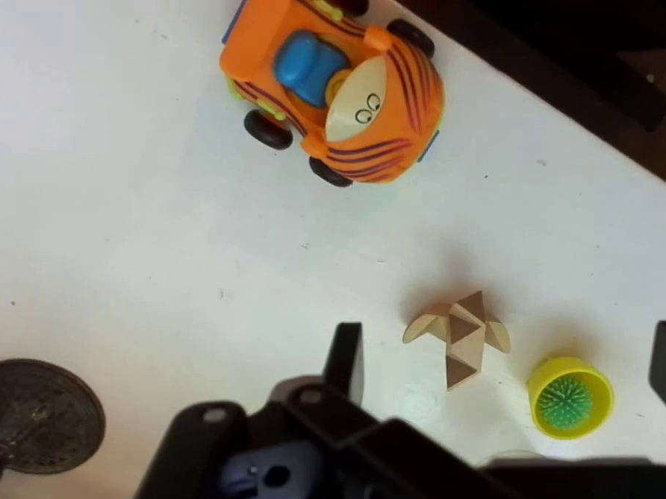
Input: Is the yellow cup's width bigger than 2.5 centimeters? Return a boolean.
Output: true
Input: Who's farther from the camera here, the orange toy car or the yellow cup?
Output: the yellow cup
